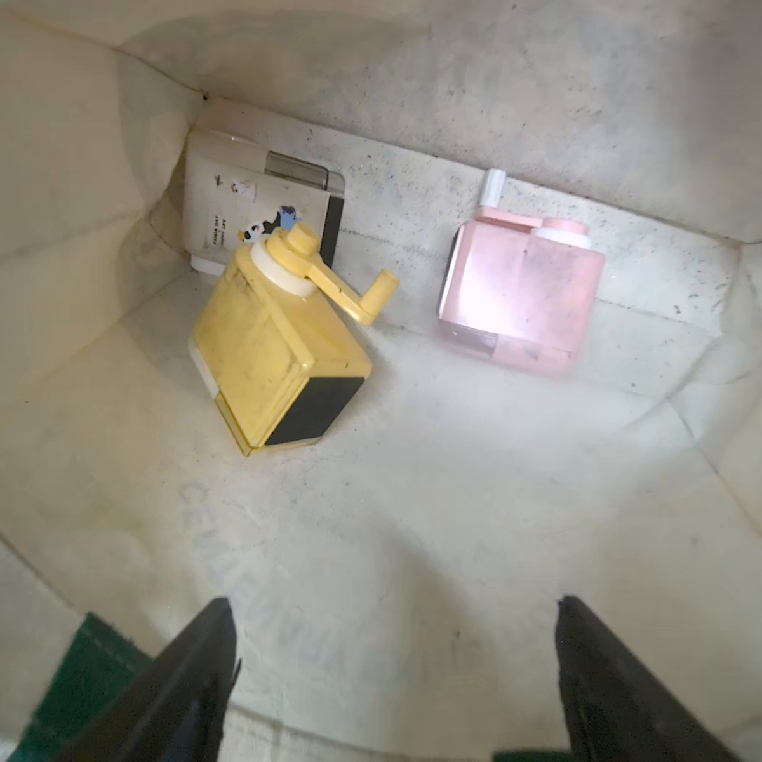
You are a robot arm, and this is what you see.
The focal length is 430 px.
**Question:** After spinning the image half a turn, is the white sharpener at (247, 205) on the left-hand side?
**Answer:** No.

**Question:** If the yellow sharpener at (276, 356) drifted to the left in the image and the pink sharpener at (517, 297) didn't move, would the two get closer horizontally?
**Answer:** No.

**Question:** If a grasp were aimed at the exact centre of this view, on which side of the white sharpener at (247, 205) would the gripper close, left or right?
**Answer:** Right.

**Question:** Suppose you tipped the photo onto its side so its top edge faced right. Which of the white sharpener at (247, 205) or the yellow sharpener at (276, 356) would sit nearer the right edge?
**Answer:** The white sharpener.

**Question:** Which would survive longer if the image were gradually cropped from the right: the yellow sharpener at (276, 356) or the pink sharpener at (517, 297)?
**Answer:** The yellow sharpener.

